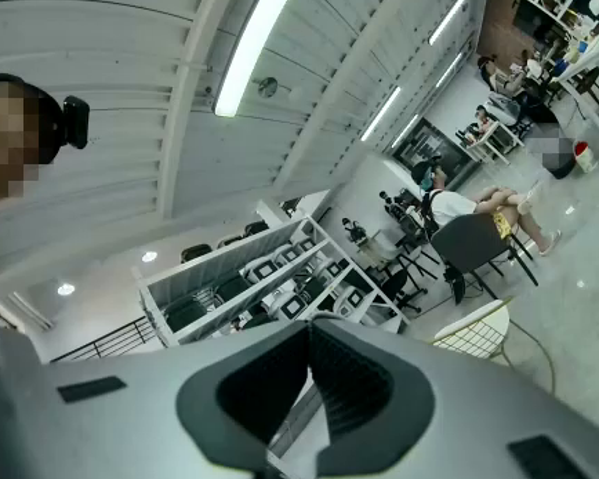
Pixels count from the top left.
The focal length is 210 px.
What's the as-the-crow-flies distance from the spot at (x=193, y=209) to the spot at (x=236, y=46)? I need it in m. The direct distance between the spot at (x=193, y=209) and the spot at (x=236, y=46) works out to 1.97 m.
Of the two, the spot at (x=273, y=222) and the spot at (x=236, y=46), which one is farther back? As for the spot at (x=273, y=222) and the spot at (x=236, y=46), the farther away is the spot at (x=273, y=222).
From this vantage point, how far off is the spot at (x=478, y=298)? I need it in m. From where the picture was taken, the spot at (x=478, y=298) is about 1.51 m away.
